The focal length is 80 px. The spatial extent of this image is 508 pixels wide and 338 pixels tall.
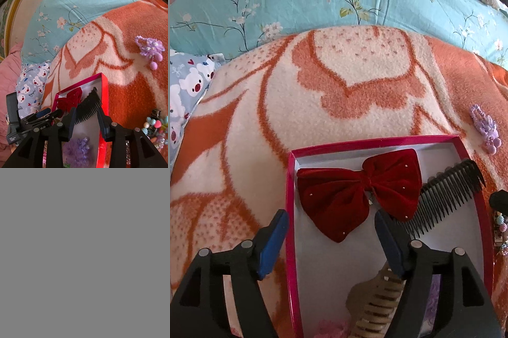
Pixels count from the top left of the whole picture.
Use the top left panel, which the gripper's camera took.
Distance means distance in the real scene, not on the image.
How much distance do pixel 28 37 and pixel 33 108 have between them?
487 millimetres

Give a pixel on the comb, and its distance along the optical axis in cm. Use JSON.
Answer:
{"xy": [89, 105], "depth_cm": 17.4}

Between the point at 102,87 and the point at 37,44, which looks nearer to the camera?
the point at 102,87

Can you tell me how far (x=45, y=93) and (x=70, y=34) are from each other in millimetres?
404

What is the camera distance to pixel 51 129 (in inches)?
2.64

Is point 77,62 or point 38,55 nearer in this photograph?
point 77,62

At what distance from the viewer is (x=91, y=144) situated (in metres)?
0.130

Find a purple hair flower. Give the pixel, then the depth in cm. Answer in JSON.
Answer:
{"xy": [77, 151], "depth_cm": 11.3}

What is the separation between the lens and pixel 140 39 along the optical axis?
0.136 meters

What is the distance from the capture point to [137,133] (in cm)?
5.5

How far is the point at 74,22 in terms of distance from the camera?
0.311 metres

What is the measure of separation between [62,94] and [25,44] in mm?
536

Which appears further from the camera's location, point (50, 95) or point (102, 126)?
point (50, 95)

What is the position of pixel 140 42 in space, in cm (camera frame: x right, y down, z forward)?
(14.2, -10.9, 14.3)

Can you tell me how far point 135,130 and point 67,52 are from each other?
43.1 centimetres

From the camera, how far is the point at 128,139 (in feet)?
0.197

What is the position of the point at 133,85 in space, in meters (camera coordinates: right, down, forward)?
(0.104, 0.001, 0.147)

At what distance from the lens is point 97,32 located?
0.276 meters

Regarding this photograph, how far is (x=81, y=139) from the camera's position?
142 millimetres
